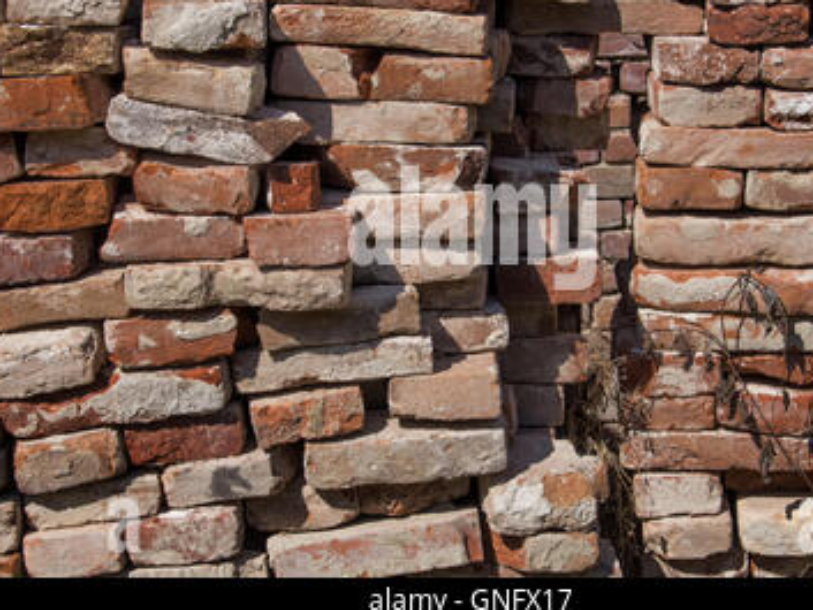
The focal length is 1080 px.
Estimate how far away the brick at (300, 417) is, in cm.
317.0
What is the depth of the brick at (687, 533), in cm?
372.9
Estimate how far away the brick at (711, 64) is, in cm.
350.2
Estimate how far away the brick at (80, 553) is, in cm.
316.2
